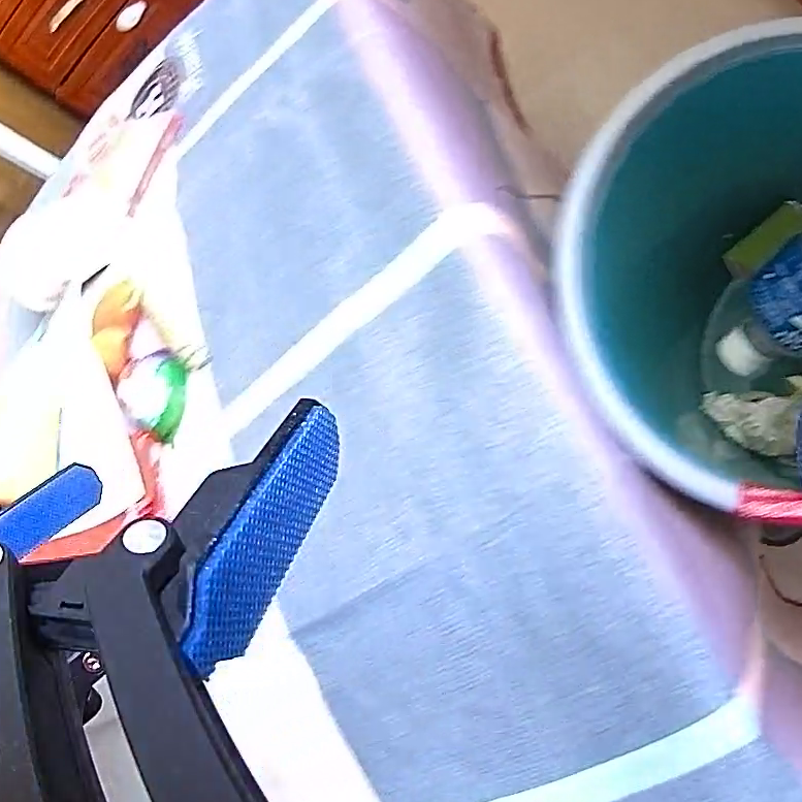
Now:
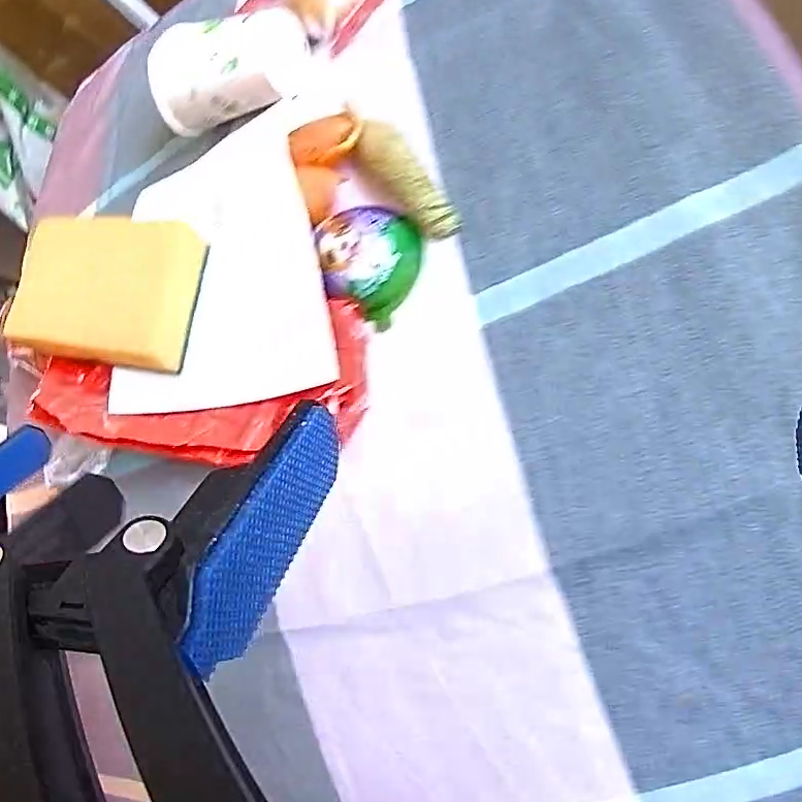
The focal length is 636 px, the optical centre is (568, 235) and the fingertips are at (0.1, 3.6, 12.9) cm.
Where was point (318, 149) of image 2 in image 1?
[114, 311]
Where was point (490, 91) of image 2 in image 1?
[221, 234]
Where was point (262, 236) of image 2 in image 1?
[81, 393]
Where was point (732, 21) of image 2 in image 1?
[382, 121]
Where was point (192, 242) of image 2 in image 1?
[44, 405]
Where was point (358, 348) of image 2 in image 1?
[154, 470]
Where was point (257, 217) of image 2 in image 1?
[73, 380]
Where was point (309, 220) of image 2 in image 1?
[108, 376]
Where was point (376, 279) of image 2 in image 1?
[156, 413]
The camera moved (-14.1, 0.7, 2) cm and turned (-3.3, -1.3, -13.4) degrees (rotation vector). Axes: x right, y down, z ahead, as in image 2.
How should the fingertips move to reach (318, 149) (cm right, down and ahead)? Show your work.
Match in image 1: (114, 311)
Lens distortion: too large to triangulate
Estimated depth ≈ 29.4 cm
Right of the camera ≈ -12.3 cm
Down from the camera ≈ -4.2 cm
From the fingertips = (right, down, depth) - fingertips = (-12.3, -4.2, 29.4) - (0.1, 3.6, 12.9) = (-12.4, -7.8, 16.5) cm
Between the fingers? no
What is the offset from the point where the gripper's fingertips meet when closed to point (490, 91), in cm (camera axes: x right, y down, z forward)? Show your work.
Match in image 1: (221, 234)
Lens distortion: too large to triangulate
Estimated depth ≈ 30.0 cm
Right of the camera ≈ -3.7 cm
Down from the camera ≈ -7.0 cm
From the fingertips = (right, down, depth) - fingertips = (-3.7, -7.0, 30.0) - (0.1, 3.6, 12.9) = (-3.8, -10.6, 17.1) cm
Between the fingers? no
